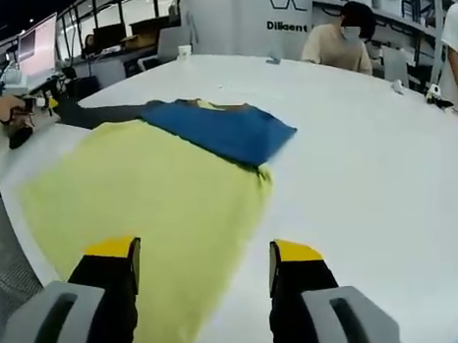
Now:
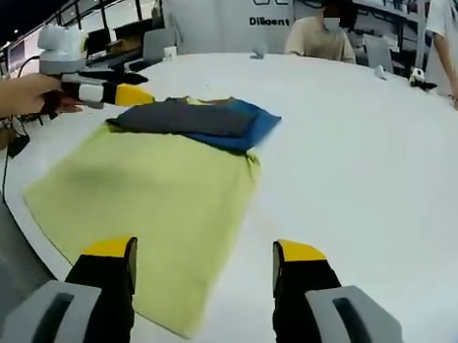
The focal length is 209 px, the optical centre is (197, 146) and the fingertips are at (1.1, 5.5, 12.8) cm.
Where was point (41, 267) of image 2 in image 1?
[30, 270]
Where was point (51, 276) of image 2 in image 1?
[37, 280]
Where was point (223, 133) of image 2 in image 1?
[234, 143]
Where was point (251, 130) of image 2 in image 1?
[264, 142]
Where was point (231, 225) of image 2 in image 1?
[238, 241]
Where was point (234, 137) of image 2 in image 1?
[245, 148]
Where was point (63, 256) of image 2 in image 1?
[48, 260]
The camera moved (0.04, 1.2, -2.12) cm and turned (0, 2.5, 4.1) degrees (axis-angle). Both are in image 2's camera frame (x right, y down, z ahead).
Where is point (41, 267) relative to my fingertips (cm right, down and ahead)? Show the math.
In image 1: (30, 270)
Lens distortion: too large to triangulate
Estimated depth ≈ 17.1 cm
Right of the camera ≈ -19.3 cm
Down from the camera ≈ 15.1 cm
Offset = (right, down, depth) − fingertips = (-19.3, 15.1, 17.1) − (1.1, 5.5, 12.8) = (-20.4, 9.6, 4.3) cm
Between the fingers? no
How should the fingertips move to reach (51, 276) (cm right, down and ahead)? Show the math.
In image 1: (37, 280)
Lens distortion: too large to triangulate
Estimated depth ≈ 16.3 cm
Right of the camera ≈ -17.1 cm
Down from the camera ≈ 15.3 cm
Offset = (right, down, depth) − fingertips = (-17.1, 15.3, 16.3) − (1.1, 5.5, 12.8) = (-18.2, 9.8, 3.5) cm
Between the fingers? no
